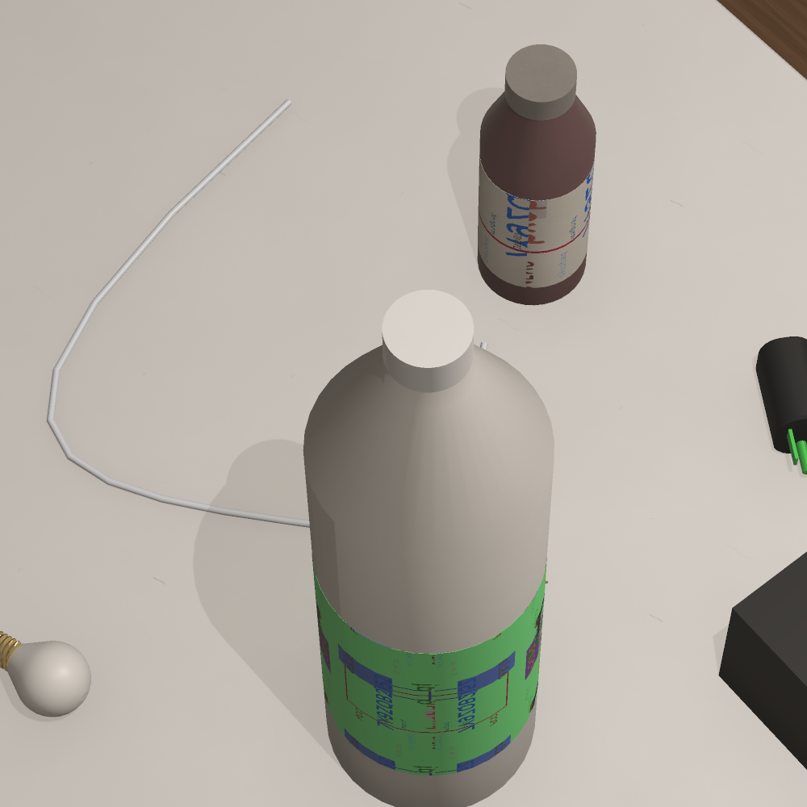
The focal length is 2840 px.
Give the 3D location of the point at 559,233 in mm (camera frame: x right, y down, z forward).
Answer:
(69, -75, 1249)

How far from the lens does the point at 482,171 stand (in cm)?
123.5

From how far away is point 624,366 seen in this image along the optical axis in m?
1.28

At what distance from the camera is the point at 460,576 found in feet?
3.24

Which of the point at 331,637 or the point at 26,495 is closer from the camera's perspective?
the point at 331,637

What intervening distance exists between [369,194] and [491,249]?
84mm

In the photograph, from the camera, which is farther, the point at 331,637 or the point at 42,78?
the point at 42,78

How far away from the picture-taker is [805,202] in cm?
132.3

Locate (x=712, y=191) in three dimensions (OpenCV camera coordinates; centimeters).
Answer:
(14.4, -9.9, 132.7)

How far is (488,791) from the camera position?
1172 millimetres

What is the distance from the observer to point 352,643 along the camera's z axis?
1058 millimetres

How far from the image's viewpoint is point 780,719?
117.3 centimetres

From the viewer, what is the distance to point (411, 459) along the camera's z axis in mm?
952

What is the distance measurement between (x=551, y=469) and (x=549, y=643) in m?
0.24

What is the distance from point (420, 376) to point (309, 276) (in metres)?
0.39

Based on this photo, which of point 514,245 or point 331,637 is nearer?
point 331,637

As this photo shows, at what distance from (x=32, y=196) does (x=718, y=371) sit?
33.0 centimetres
